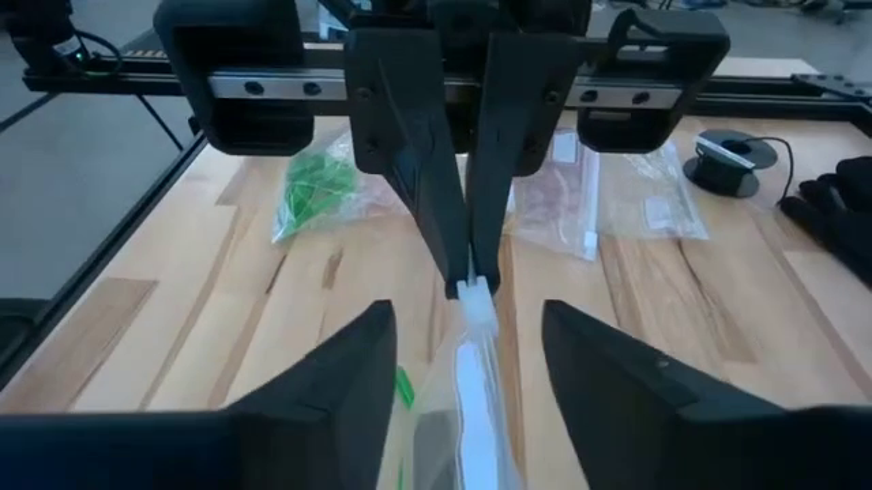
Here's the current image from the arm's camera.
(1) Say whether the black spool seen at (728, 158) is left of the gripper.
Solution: No.
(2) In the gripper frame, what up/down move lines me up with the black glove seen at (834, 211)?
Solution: You'd move 4.7 cm down.
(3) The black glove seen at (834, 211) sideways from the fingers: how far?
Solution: Close to 32.4 cm to the right.
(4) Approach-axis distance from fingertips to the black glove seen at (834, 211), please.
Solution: About 25.6 cm.
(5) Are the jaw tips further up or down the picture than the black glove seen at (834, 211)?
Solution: In the picture, the jaw tips appear further down.
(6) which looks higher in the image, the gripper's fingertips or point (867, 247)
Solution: In the image, point (867, 247) appears higher than the gripper's fingertips.
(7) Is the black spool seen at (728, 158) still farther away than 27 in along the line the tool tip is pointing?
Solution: No.
